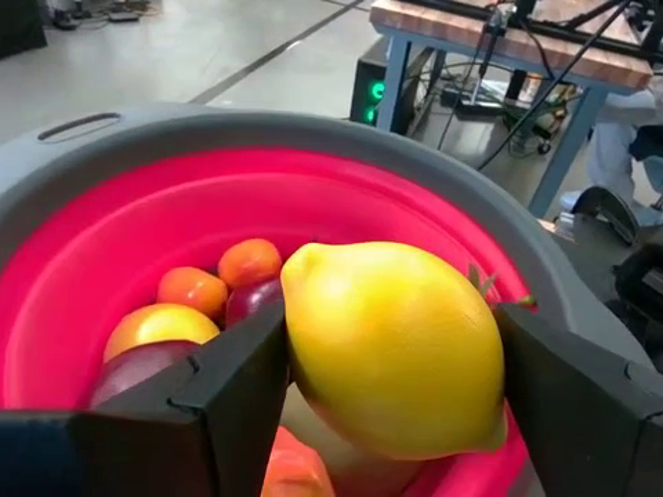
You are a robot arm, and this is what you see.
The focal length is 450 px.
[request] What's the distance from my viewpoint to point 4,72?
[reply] About 2574mm.
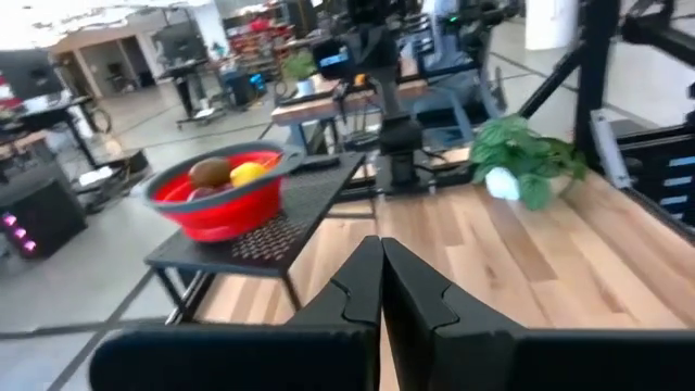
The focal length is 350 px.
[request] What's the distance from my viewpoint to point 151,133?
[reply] About 5301mm.
